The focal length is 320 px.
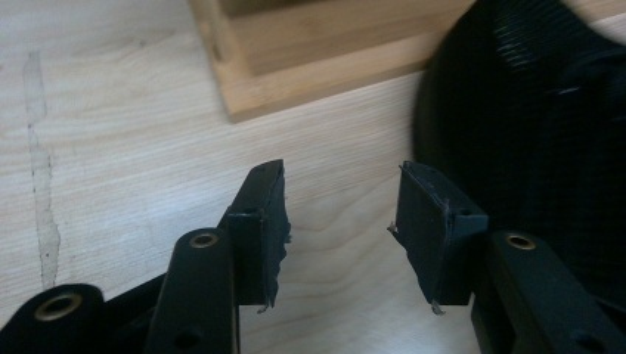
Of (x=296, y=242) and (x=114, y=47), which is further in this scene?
(x=114, y=47)

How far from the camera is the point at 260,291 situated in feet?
0.252

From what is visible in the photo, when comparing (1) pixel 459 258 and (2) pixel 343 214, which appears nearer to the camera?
(1) pixel 459 258

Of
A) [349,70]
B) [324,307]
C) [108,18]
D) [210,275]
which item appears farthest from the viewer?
[108,18]

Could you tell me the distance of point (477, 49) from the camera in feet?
0.534

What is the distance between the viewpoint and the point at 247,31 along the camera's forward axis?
0.208 metres

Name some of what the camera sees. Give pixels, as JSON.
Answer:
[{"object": "black shoe", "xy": [532, 126]}]

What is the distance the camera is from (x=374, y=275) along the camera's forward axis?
0.149 m

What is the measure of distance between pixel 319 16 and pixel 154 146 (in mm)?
138

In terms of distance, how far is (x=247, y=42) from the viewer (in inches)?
8.02

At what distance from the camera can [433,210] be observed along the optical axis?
79mm

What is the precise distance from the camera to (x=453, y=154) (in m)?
0.160

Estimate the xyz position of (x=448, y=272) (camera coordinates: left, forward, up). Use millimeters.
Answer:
(-32, 76, -22)

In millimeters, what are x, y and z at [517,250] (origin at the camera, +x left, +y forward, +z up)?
(-42, 66, -15)

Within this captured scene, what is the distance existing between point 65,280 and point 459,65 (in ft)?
0.709

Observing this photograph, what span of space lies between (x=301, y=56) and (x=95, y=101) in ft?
0.405

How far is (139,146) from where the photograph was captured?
0.171 meters

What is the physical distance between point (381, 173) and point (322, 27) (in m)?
0.111
